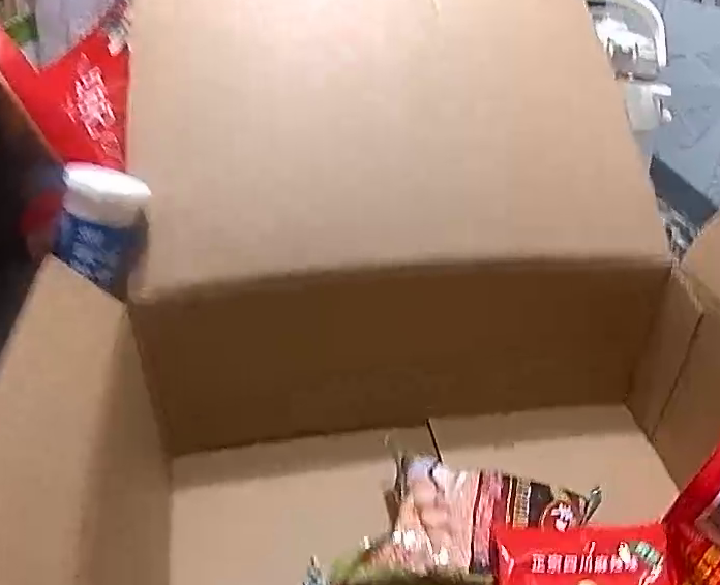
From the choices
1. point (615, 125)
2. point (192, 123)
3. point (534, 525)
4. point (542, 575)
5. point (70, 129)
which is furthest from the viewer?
point (615, 125)

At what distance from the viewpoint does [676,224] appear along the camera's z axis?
50.9cm

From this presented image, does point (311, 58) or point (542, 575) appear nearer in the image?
point (542, 575)

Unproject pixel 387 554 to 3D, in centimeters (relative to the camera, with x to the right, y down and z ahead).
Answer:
(0.9, 8.0, 18.3)

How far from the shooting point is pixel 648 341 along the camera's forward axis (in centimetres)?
28.6

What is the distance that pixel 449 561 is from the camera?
0.595 feet

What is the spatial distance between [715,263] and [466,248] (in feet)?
0.356

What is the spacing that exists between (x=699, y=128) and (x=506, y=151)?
1.707 feet

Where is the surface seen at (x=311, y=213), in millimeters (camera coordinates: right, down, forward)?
(-19, -32, 250)

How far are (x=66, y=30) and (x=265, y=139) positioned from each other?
9.70 inches

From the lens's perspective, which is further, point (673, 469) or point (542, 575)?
point (673, 469)

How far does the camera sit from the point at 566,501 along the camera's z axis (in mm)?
211

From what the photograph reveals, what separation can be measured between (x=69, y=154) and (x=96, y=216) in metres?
0.037

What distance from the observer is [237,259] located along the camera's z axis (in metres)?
0.240

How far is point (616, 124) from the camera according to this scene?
0.281 metres

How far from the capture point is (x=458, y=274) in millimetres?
253

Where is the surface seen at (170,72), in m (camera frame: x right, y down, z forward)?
(-0.081, -0.101, 0.264)

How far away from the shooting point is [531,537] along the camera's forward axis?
18.7cm

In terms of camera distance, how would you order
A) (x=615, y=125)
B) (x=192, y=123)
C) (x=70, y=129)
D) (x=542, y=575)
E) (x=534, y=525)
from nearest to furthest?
1. (x=542, y=575)
2. (x=534, y=525)
3. (x=70, y=129)
4. (x=192, y=123)
5. (x=615, y=125)

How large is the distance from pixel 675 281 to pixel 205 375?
0.686 feet

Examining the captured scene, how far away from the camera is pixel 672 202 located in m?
0.552

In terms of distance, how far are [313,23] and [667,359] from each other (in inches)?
8.83
